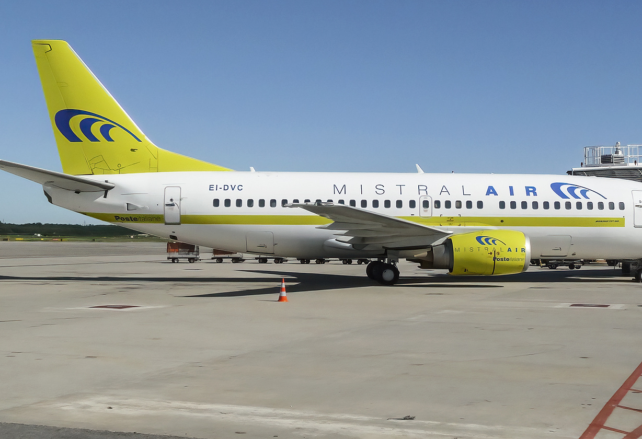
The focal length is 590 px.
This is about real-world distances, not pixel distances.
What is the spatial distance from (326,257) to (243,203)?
11.4 feet

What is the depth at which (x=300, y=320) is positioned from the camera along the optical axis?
12015 millimetres

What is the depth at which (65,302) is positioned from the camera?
49.2 ft

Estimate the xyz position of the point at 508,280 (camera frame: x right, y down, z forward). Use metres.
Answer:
(7.14, 2.32, 22.11)

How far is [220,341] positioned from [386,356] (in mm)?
2882

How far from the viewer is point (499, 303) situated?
14574mm

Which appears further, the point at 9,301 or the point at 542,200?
the point at 542,200

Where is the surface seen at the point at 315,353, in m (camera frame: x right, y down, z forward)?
(-0.08, 1.96, 8.69)

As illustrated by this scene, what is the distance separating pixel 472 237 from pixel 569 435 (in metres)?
13.9

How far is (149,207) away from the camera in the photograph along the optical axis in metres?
20.6

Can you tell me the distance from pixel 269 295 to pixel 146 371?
29.9 ft

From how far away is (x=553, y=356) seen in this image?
8336 mm

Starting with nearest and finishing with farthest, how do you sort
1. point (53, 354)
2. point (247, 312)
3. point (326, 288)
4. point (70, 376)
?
1. point (70, 376)
2. point (53, 354)
3. point (247, 312)
4. point (326, 288)

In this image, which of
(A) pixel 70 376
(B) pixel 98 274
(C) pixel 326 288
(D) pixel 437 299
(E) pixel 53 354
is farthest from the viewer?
(B) pixel 98 274

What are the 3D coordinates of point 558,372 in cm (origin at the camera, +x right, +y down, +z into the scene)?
(300, 194, 735)

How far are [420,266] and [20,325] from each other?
40.3 feet

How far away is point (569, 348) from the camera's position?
891cm

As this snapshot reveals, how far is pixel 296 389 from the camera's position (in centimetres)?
668

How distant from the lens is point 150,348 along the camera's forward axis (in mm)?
9138

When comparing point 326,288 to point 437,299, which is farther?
point 326,288

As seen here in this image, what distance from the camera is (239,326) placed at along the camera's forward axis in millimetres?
11232

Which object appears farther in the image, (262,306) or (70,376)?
(262,306)

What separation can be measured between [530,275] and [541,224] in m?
5.28
